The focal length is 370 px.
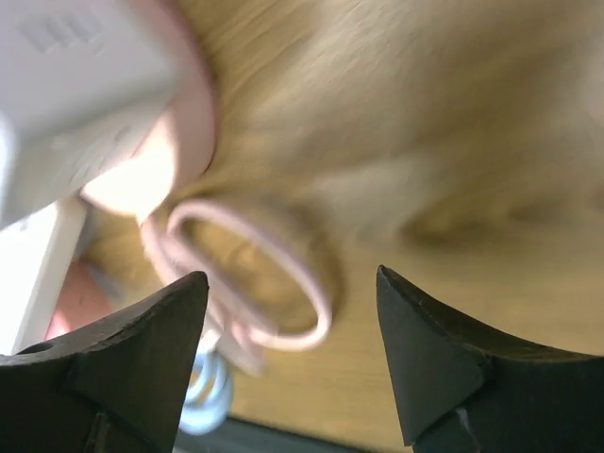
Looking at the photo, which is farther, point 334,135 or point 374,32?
point 334,135

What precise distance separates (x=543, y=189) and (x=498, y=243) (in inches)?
1.01

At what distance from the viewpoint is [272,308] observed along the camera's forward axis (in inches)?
9.06

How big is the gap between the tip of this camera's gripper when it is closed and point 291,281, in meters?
0.057

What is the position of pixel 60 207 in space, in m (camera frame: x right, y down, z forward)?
(-0.150, -0.014, 0.228)

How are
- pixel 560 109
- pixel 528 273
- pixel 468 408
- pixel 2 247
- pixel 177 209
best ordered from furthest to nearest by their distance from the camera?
1. pixel 2 247
2. pixel 177 209
3. pixel 528 273
4. pixel 560 109
5. pixel 468 408

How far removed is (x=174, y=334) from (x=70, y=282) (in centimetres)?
22.8

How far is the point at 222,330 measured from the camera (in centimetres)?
22.5

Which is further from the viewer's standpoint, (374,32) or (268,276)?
(268,276)

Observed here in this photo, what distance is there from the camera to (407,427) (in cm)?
10.6

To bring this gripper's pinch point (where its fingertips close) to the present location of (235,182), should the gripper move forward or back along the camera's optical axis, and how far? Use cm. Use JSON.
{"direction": "forward", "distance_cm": 3.0}

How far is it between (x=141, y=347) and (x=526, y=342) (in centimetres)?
8.7

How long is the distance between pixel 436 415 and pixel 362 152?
0.297 ft

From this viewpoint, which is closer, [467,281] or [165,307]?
[165,307]

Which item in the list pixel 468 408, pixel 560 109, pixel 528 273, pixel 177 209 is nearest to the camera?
pixel 468 408

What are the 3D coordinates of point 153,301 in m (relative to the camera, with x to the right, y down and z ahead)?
(-0.043, 0.021, 0.107)

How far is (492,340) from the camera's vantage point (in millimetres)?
77

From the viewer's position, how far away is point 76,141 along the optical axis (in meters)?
0.095

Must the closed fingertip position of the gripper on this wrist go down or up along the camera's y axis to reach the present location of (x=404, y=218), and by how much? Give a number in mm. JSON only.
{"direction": "up", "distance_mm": 23}

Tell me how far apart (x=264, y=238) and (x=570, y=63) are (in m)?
0.137

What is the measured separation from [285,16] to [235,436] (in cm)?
42.6

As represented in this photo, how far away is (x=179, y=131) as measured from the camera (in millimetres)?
138

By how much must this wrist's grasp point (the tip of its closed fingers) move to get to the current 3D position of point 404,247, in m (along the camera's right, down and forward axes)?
(0.047, -0.011, 0.007)

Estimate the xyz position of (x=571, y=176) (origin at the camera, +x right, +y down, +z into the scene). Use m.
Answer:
(0.081, -0.016, 0.111)

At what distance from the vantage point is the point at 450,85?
0.112 m

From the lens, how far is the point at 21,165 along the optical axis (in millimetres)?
85

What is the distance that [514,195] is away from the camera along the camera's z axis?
0.122 m
